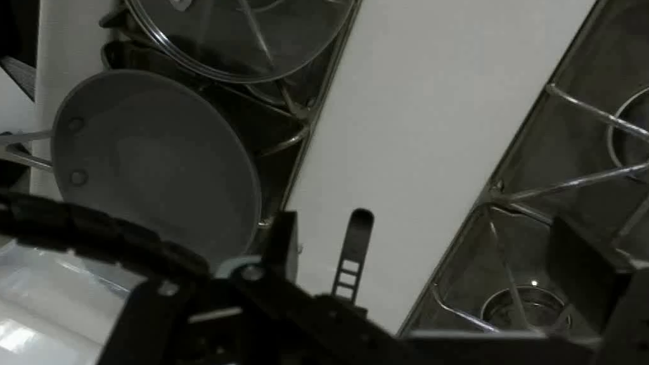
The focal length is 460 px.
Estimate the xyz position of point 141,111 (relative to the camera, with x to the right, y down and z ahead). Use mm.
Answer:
(-160, -62, 411)

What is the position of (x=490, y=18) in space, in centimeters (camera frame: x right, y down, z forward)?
(13.5, -13.3, 37.5)

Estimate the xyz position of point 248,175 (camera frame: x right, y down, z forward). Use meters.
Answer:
(-0.065, -0.006, 0.399)

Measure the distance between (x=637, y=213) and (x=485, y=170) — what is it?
137 millimetres

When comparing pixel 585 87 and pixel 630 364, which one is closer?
pixel 630 364

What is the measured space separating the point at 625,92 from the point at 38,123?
0.572 meters

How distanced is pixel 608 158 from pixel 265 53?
1.017 feet

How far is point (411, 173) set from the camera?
447 millimetres

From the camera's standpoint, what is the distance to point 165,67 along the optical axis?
1.496ft

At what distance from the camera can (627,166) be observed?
39.6cm

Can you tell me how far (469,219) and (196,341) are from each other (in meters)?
0.383

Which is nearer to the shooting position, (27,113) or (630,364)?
(630,364)

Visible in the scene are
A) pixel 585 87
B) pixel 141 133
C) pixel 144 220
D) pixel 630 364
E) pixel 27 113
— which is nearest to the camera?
pixel 630 364

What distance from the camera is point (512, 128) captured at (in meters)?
0.407

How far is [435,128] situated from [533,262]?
17.0 centimetres

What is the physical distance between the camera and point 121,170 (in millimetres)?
439

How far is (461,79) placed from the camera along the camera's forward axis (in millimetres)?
400

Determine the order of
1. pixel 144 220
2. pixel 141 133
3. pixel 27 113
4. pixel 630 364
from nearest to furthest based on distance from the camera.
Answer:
pixel 630 364 < pixel 141 133 < pixel 144 220 < pixel 27 113

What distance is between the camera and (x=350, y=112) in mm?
436

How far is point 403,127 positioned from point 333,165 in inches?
3.16

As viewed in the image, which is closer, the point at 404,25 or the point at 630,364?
the point at 630,364

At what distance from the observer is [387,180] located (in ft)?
1.495

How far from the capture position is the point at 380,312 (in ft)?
1.726
